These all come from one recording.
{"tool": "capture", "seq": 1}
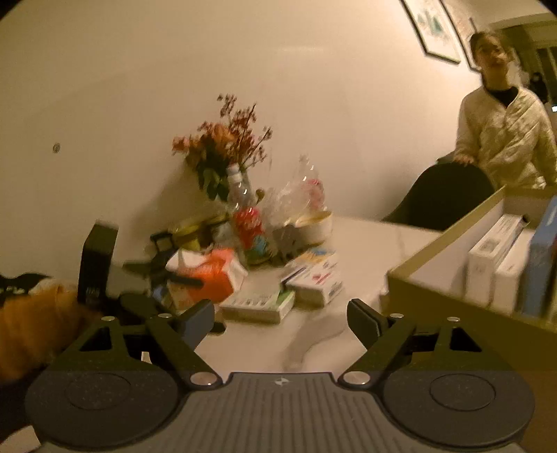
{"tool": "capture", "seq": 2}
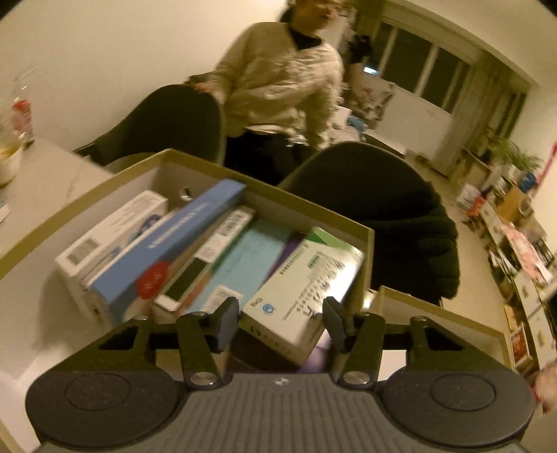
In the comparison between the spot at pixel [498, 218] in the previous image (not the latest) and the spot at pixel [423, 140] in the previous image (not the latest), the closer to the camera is the spot at pixel [498, 218] in the previous image (not the latest).
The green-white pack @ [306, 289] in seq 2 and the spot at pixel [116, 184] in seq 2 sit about 7.7 inches from each other.
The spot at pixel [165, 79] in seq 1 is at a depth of 24.5 inches.
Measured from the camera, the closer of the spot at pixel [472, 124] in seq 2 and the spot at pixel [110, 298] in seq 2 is the spot at pixel [110, 298] in seq 2.
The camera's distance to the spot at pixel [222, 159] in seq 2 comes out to 25.1 inches.
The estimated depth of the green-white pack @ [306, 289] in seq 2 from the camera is 5.5 inches.
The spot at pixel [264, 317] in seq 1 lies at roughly 13.9 inches from the camera.
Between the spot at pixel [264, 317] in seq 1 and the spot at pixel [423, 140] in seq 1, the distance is 48.2 inches.
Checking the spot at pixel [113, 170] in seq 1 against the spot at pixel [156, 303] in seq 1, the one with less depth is the spot at pixel [156, 303] in seq 1.
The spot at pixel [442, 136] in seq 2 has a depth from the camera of 137.5 inches.
